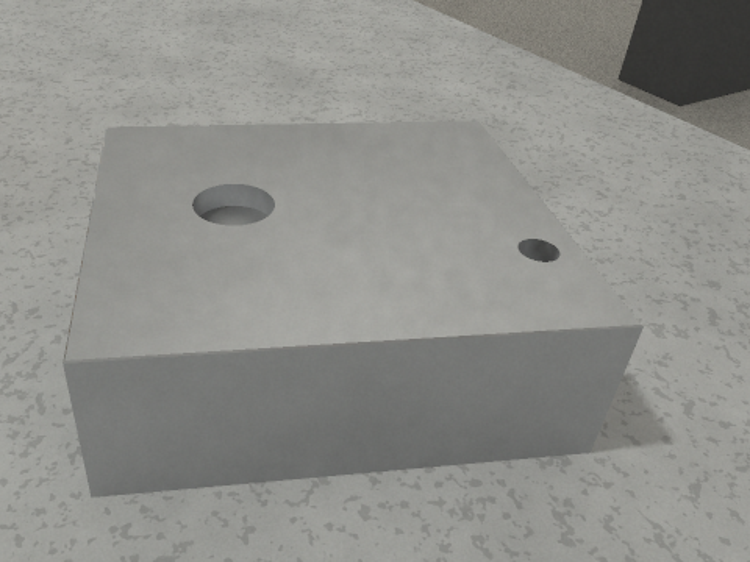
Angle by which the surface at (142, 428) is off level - 90 deg
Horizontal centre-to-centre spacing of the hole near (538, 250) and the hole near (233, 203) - 4.0 in
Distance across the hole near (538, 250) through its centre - 0.5 in
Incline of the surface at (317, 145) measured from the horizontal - 0 deg
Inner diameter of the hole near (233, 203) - 1.1 in
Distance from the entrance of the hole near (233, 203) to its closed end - 0.4 in
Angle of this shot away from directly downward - 54 deg
